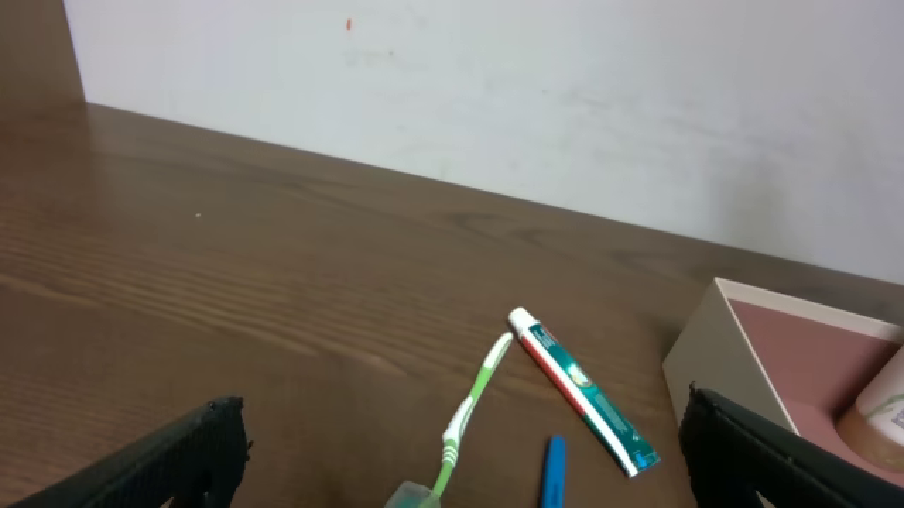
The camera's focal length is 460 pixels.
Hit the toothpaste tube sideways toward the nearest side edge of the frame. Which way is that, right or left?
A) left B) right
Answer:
B)
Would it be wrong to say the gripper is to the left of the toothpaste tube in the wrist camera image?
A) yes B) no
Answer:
B)
